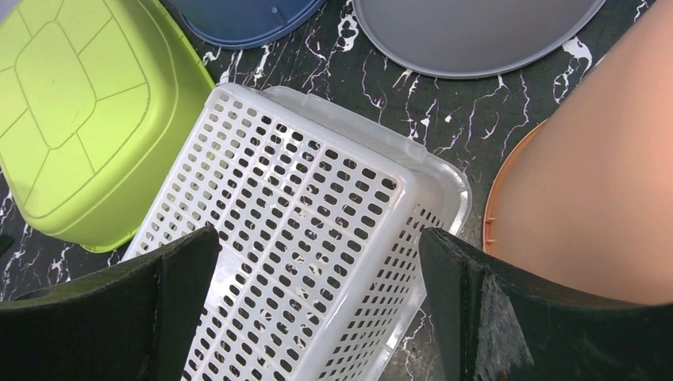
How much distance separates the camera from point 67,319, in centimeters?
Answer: approximately 6.3 cm
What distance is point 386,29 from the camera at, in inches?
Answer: approximately 14.1 in
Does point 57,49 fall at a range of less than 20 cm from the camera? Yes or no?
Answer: no
